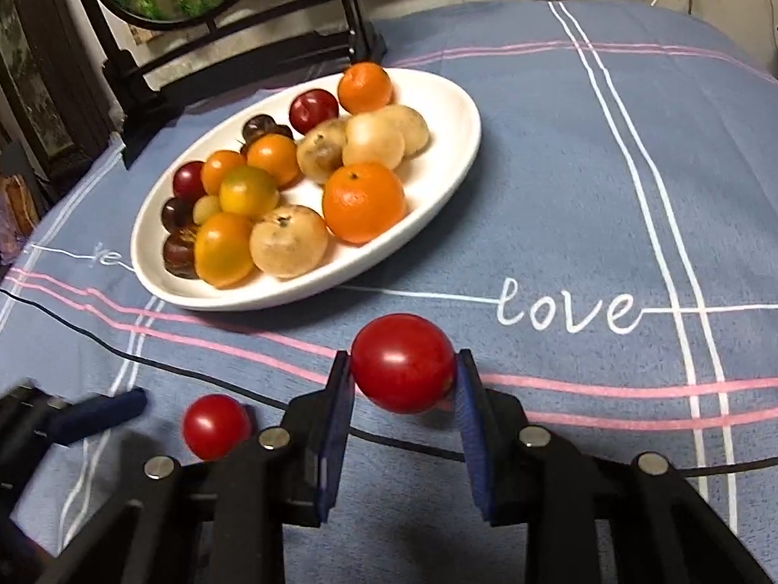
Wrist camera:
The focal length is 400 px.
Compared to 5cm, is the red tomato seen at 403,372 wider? no
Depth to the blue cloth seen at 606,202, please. 19.2cm
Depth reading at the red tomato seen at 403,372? 10.2cm
